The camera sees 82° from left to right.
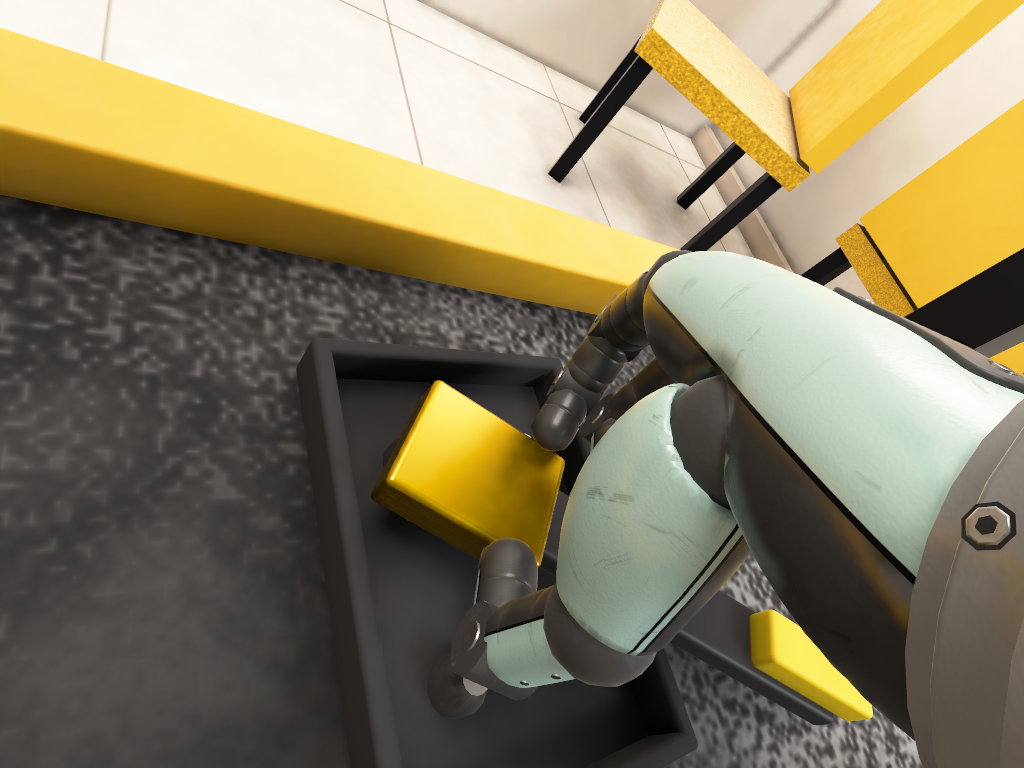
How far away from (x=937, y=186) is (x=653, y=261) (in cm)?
136.9

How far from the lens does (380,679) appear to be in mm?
137

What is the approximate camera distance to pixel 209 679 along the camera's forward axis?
13.5cm

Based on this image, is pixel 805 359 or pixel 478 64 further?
pixel 478 64

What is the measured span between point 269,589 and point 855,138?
159.8 cm

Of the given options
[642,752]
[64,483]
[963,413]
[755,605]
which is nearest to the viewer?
[963,413]

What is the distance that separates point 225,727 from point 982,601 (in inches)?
5.79

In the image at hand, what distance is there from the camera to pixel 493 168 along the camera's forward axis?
1.491 metres

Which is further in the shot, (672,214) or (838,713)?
(672,214)

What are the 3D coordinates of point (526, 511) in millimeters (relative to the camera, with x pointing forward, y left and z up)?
(168, -4, -37)

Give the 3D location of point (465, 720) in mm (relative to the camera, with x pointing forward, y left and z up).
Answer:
(158, 13, -91)

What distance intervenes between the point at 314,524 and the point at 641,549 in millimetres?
109

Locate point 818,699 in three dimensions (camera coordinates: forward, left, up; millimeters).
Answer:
(196, -103, -106)

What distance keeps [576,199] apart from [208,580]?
1.629 metres

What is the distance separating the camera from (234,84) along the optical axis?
112.9cm

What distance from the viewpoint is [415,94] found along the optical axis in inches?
57.72

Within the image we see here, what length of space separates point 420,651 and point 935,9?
1715mm

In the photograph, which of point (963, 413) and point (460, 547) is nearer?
point (963, 413)

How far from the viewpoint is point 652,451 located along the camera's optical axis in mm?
89

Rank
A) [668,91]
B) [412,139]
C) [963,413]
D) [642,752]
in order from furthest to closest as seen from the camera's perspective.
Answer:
[668,91] > [412,139] > [642,752] > [963,413]

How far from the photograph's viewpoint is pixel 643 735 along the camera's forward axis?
18.5cm

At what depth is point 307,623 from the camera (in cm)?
15.2

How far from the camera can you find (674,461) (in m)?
0.087
